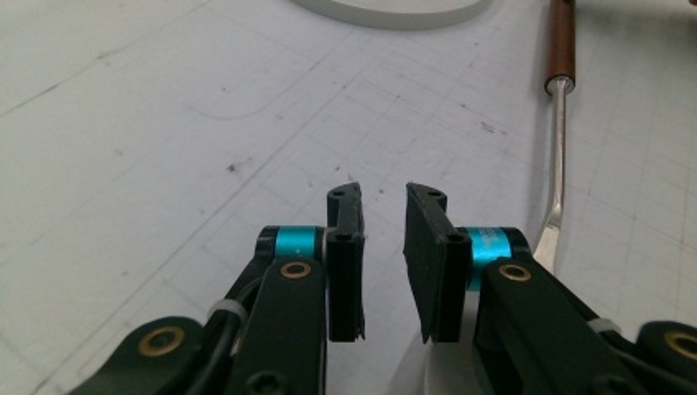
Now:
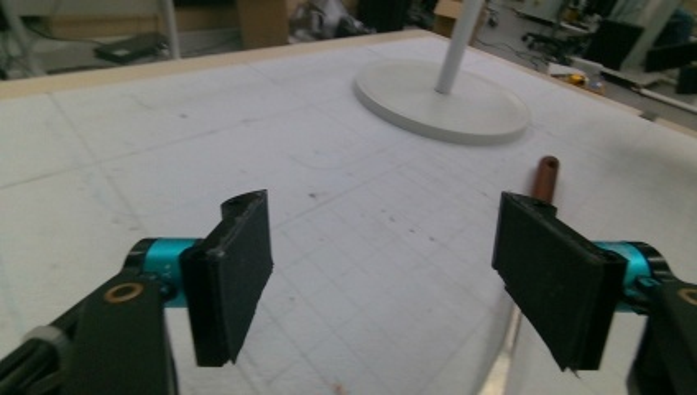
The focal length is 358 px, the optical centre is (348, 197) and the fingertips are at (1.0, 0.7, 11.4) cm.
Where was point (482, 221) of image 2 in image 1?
[468, 150]
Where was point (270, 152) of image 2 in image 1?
[154, 106]
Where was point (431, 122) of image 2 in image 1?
[374, 4]
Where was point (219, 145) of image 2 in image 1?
[70, 112]
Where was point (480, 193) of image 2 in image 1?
[458, 105]
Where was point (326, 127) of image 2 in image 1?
[229, 42]
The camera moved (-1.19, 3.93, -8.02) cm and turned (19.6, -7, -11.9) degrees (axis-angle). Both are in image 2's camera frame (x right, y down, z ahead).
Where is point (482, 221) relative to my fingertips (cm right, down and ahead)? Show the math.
Same point in image 1: (468, 150)
Lens distortion: small
With the camera's turn undone = (468, 150) rotated by (-19.6, 7, 11.9) degrees = (518, 307)
Disparity in y = 307 - 221 = 86 px
Pixels from centre = 307 - 197 = 110 px
Depth = (focal length * move down - pixels from centre * move ahead) / disparity = (358 * 3.93 - 110 * (-8.02)) / 86 = (1406.94 - (-882.2)) / 86 = 2289.14 / 86 = 26.6 cm
Right of the camera = (x - centre x) * depth / focal length = (482 - 348) * 26.6 / 358 = 10.0 cm
Down from the camera = (y - centre y) * depth / focal length = (221 - 197) * 26.6 / 358 = 1.8 cm
From the fingertips = (right, down, depth) - fingertips = (10.0, 1.8, 26.6) - (1.0, 0.7, 11.4) = (9.0, 1.1, 15.2) cm
Between the fingers? no
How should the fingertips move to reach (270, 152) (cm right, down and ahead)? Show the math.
Same point in image 1: (154, 106)
Lens distortion: small
With the camera's turn undone = (154, 106) rotated by (-19.6, 7, 11.9) degrees = (222, 201)
Disparity in y = 201 - 152 = 49 px
Pixels from centre = 201 - 197 = 4 px
Depth = (focal length * move down - pixels from centre * move ahead) / disparity = (358 * 3.93 - 4 * (-8.02)) / 49 = (1406.94 - (-32.08)) / 49 = 1439.02 / 49 = 29.4 cm
Right of the camera = (x - centre x) * depth / focal length = (270 - 348) * 29.4 / 358 = -6.4 cm
Down from the camera = (y - centre y) * depth / focal length = (152 - 197) * 29.4 / 358 = -3.7 cm
From the fingertips = (right, down, depth) - fingertips = (-6.4, -3.7, 29.4) - (1.0, 0.7, 11.4) = (-7.4, -4.4, 18.0) cm
Between the fingers? no
